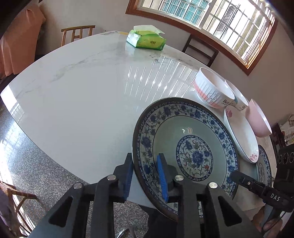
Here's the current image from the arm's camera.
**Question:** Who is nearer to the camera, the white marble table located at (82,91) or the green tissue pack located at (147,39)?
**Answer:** The white marble table.

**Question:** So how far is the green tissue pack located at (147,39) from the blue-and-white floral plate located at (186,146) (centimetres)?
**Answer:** 40.0 centimetres.

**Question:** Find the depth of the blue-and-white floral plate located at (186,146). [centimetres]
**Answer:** 15.9 centimetres.

